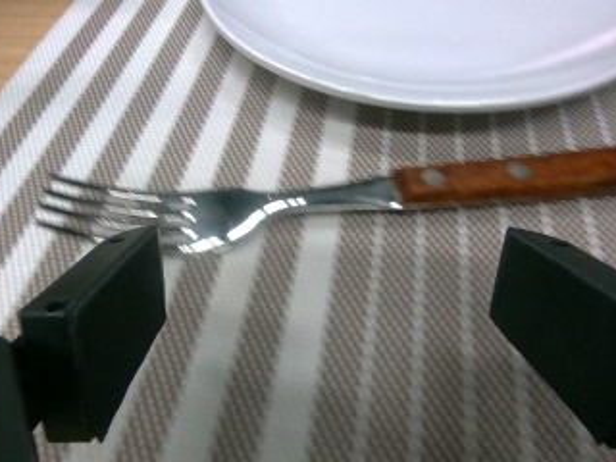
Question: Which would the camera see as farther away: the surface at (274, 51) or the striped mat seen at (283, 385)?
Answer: The surface at (274, 51).

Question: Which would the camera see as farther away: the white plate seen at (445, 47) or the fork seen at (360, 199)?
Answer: The white plate.

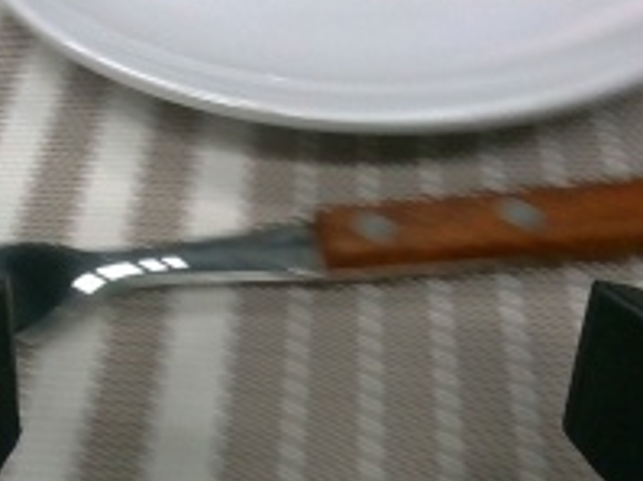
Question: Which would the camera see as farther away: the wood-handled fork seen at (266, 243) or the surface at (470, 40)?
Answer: The surface at (470, 40).

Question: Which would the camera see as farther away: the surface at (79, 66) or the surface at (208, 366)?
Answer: The surface at (79, 66).

